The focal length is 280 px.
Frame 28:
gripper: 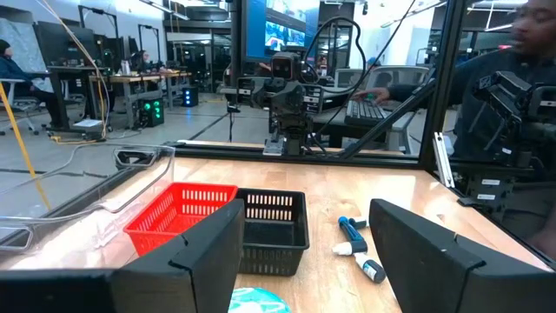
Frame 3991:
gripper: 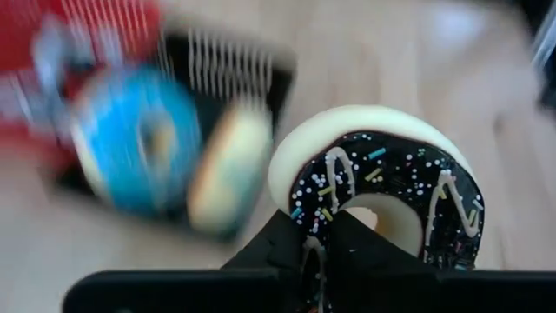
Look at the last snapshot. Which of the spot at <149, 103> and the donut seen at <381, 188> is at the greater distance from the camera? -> the spot at <149, 103>
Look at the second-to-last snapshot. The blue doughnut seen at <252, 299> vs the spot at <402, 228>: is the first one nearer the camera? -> no
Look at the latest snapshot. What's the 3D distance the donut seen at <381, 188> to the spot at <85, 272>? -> around 18 cm
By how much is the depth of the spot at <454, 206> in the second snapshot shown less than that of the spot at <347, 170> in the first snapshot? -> 62 cm
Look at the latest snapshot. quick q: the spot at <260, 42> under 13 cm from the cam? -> no
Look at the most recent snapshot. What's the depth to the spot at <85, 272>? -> around 17 cm
